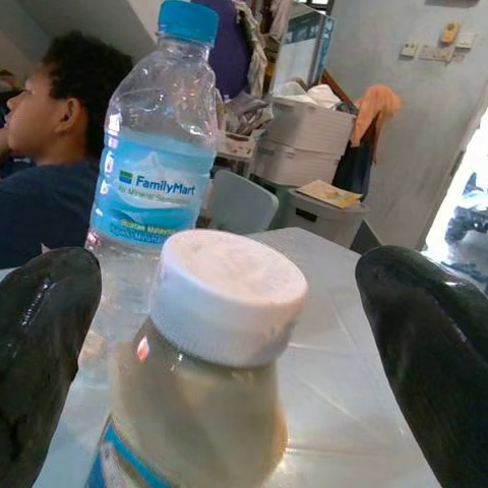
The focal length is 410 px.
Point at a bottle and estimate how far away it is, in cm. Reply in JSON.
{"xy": [195, 421], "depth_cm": 9.6}
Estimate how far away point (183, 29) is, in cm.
19.8
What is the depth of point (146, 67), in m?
0.203
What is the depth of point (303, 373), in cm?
30.3
